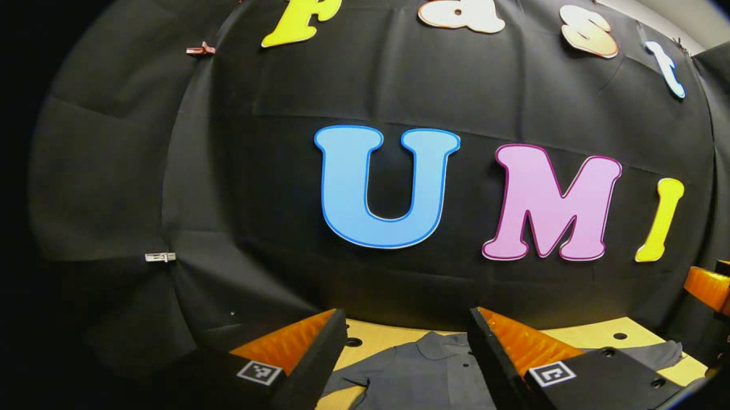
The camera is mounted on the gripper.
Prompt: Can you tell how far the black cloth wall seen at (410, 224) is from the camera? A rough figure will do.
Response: 57 centimetres

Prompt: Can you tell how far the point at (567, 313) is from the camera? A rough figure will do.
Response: 52 centimetres

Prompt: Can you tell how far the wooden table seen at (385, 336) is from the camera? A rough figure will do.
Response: 64 centimetres

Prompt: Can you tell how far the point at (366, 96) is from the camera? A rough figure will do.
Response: 56 centimetres

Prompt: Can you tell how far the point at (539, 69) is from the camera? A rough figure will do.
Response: 43 centimetres

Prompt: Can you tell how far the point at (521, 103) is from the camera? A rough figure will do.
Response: 46 centimetres

